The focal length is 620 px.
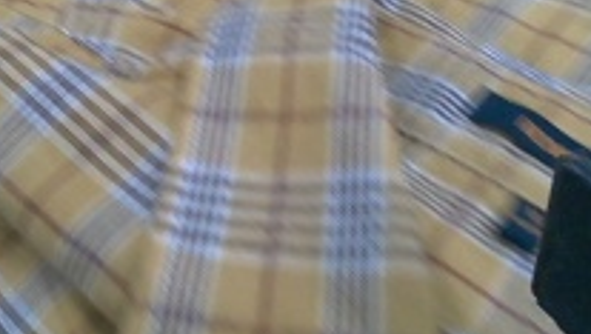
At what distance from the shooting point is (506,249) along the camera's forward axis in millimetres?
155

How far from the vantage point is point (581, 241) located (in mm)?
88

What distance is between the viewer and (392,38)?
18.8 centimetres

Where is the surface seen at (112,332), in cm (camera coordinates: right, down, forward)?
(-4.3, 3.9, 14.2)

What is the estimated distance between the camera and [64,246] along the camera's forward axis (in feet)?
0.469

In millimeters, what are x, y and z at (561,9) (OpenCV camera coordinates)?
(79, -48, 200)

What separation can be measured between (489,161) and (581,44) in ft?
0.169

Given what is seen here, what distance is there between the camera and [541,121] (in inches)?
7.02

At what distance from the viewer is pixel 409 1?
0.196m

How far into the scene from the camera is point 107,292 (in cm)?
14.0

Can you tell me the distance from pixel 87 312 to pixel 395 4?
12.7cm

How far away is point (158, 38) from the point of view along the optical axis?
0.617 ft

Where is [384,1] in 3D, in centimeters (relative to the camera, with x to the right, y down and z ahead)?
(2.6, -5.1, 19.5)

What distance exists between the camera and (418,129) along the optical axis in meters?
0.178
